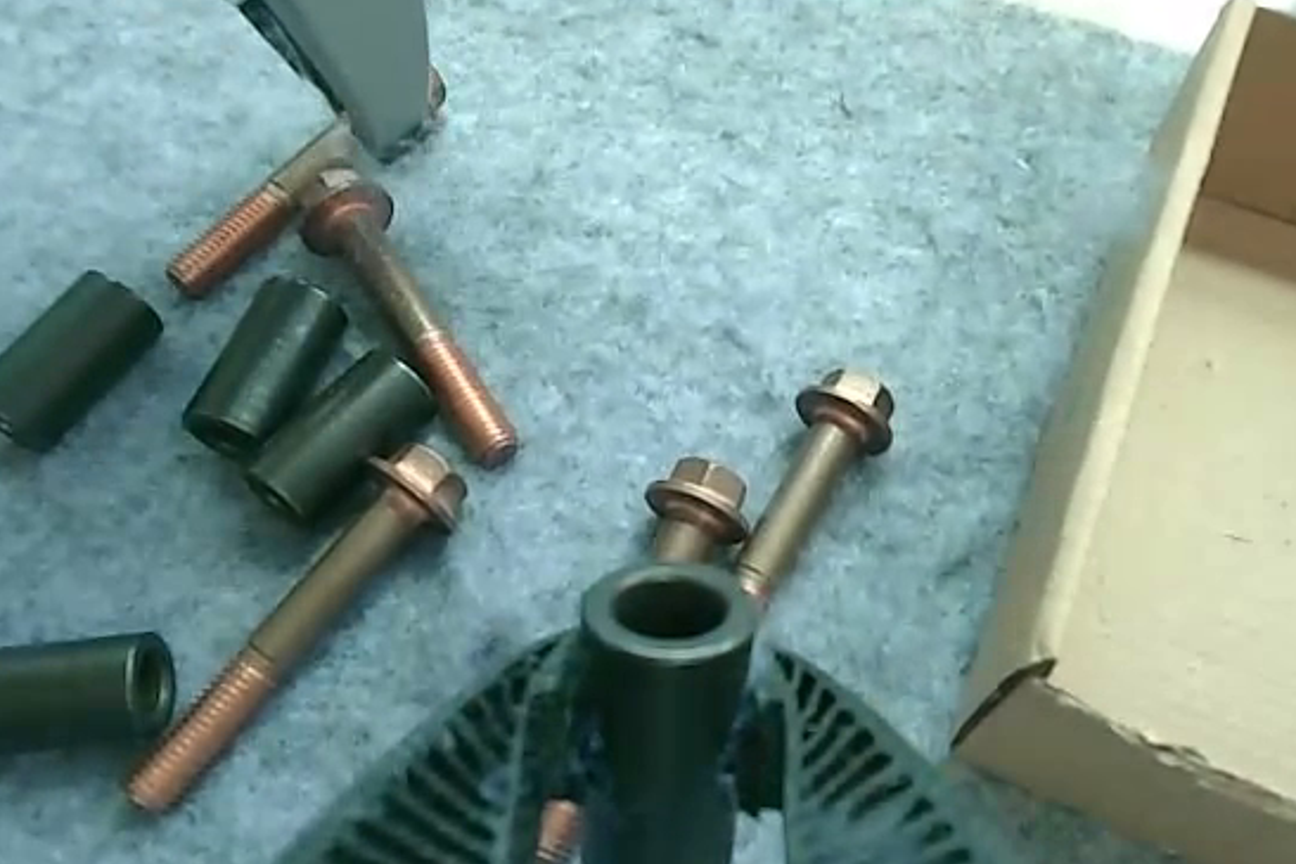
Compared with the smooth black cylindrical sleeve at (285, 337), which side edge of the frame is the smooth black tubular sleeve at (86, 692) farther from, right or left?
a: left
b: right
b: right
Passing an item from the spot of the smooth black cylindrical sleeve at (285, 337) to the spot of the smooth black tubular sleeve at (86, 692), which image direction does it move: right or left?
a: left
b: right
a: left
Someone sharing the camera's viewpoint is told to glance toward the cardboard box at (1211, 668). With 12 o'clock straight ahead, should they glance nearer 3 o'clock or 9 o'clock?
a: 3 o'clock
b: 9 o'clock
a: 3 o'clock
